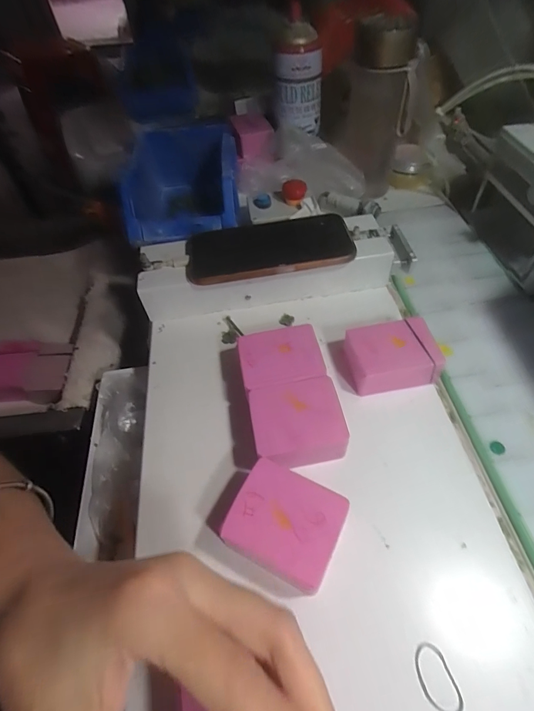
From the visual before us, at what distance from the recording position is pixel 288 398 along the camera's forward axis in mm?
300

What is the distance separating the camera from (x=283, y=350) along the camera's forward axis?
328mm

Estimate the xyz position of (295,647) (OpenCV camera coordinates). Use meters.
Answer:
(0.010, 0.102, 0.140)

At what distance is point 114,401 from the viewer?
1.262 ft

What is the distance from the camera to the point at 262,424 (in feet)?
0.950

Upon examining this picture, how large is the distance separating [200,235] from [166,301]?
0.080 meters

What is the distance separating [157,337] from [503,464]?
0.321m

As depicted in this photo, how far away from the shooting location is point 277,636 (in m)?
0.142

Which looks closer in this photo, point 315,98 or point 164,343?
point 164,343

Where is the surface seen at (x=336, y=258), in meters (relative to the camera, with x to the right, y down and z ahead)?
(0.066, -0.092, 0.360)

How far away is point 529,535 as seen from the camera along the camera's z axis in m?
0.260

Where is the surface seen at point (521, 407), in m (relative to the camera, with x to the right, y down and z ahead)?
(0.208, 0.042, 0.312)

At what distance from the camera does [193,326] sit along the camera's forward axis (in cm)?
40.0

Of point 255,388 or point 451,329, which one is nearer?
point 255,388

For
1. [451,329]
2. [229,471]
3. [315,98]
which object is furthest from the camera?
[315,98]

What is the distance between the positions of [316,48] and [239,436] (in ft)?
1.509

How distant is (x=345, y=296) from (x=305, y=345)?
0.358 feet

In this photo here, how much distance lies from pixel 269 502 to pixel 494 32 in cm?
69.9

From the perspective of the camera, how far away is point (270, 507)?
25.6cm

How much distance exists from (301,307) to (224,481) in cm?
20.0

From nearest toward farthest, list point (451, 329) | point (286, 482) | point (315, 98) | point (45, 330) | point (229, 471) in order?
point (286, 482) → point (229, 471) → point (451, 329) → point (315, 98) → point (45, 330)

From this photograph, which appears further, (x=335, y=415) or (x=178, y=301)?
(x=178, y=301)

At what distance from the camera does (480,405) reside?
1.033 feet
